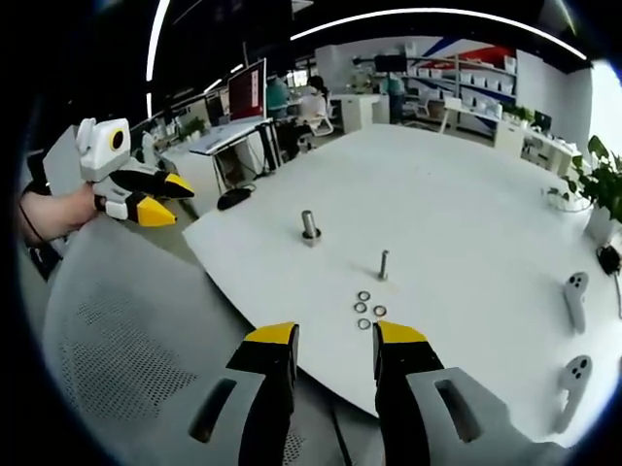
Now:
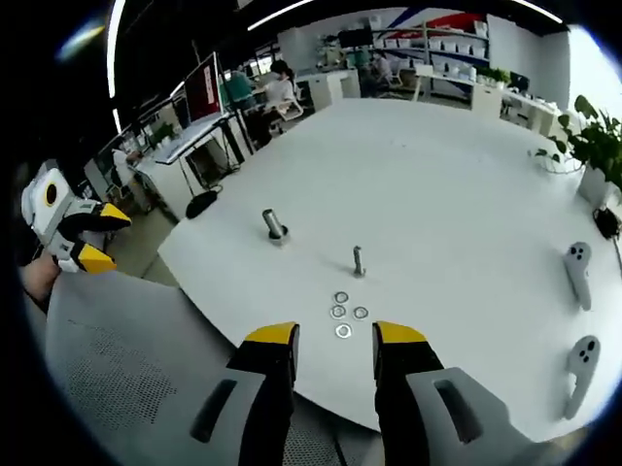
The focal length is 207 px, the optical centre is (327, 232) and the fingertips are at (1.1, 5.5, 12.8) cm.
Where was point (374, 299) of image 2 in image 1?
[394, 301]
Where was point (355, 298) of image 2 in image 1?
[376, 298]
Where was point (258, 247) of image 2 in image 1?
[288, 244]
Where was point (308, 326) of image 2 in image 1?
[329, 319]
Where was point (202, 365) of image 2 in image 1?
[216, 342]
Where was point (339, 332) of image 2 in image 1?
[360, 325]
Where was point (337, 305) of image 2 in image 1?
[360, 302]
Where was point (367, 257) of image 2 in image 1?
[390, 263]
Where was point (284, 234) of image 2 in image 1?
[316, 236]
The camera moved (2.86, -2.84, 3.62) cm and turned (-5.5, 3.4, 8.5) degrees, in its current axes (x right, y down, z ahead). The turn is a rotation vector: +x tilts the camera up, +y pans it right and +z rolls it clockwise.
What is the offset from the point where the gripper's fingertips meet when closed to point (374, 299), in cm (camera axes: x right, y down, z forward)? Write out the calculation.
In image 1: (394, 301)
Lens distortion: small
Without the rotation = (394, 301) rotated by (5.5, -3.4, -8.5) degrees = (387, 269)
Shift in y = 269 − 299 = -30 px
Pixels from centre = 269 − 232 = 37 px
Depth = (focal length × move down − pixels from centre × move ahead) / shift = (207 × (-2.84) − 37 × 3.62) / (-30) = (-587.88 − 133.94) / (-30) = -721.82 / (-30) = 24.1 cm
Right of the camera ≈ 5.8 cm
Down from the camera ≈ 8.3 cm
Offset = (right, down, depth) − fingertips = (5.8, 8.3, 24.1) − (1.1, 5.5, 12.8) = (4.7, 2.8, 11.3) cm
Is that point where the fingertips would close? no
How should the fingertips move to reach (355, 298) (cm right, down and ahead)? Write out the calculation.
In image 1: (376, 298)
Lens distortion: small
Without the rotation = (376, 298) rotated by (5.5, -3.4, -8.5) degrees = (370, 269)
Shift in y = 269 − 298 = -29 px
Pixels from centre = 269 − 232 = 37 px
Depth = (focal length × move down − pixels from centre × move ahead) / shift = (207 × (-2.84) − 37 × 3.62) / (-29) = (-587.88 − 133.94) / (-29) = -721.82 / (-29) = 24.9 cm
Right of the camera ≈ 3.5 cm
Down from the camera ≈ 8.3 cm
Offset = (right, down, depth) − fingertips = (3.5, 8.3, 24.9) − (1.1, 5.5, 12.8) = (2.4, 2.8, 12.1) cm
Is that point where the fingertips would close? no
